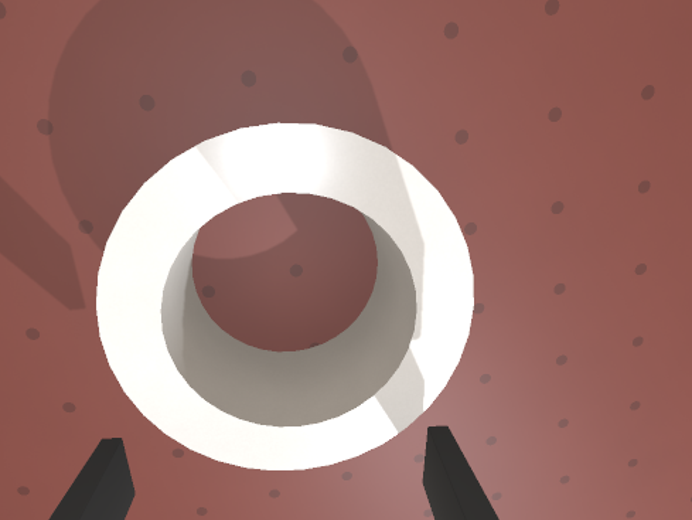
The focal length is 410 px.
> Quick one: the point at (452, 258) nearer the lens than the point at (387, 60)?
yes
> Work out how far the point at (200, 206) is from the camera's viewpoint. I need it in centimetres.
10.6 cm
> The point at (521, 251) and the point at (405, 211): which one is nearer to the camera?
the point at (405, 211)
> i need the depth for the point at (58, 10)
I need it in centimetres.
12.6 cm
